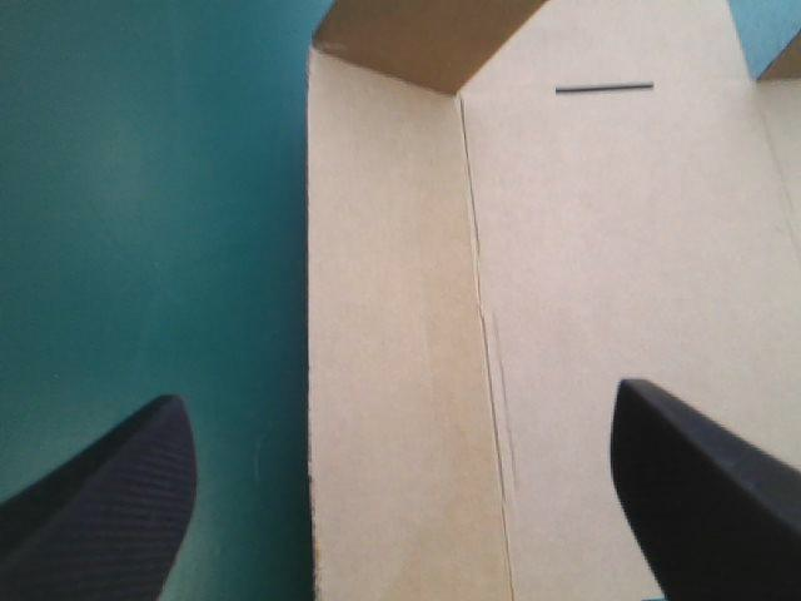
600 mm forward along the gripper axis — would that still leave it short of the teal-green cover at pixel x=154, y=113?
A) No B) Yes
A) No
Tell me whether the teal-green cover at pixel x=154, y=113 sits left of the fingers.
A) No B) Yes
B) Yes
